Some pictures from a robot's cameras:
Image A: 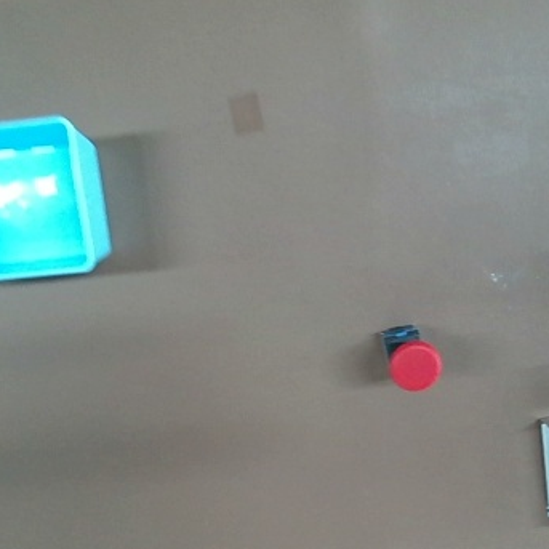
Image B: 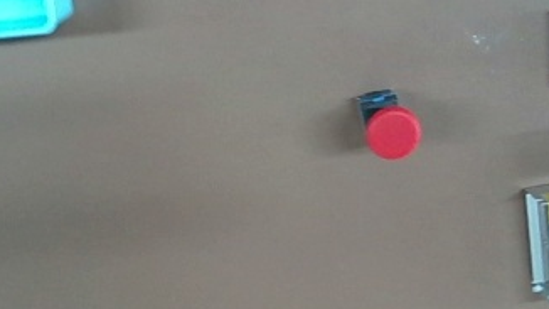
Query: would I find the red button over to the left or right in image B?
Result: right
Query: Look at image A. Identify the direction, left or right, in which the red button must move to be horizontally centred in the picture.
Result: left
